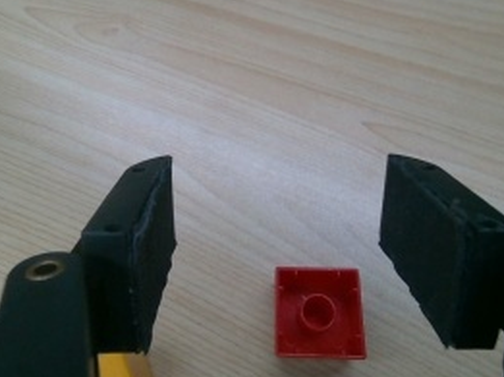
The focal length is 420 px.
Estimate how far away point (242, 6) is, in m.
0.252
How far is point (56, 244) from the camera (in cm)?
19.1
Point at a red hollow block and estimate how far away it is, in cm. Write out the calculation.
Pixel: (319, 302)
Edges: (320, 269), (320, 356)
Size in pixels = 356 − 269 = 87 px
Actual size ≈ 3.0 cm
Distance = focal length × actual size / size in pixels = 420 × 3.0 / 87 = 14.5 cm
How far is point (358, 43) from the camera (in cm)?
23.6
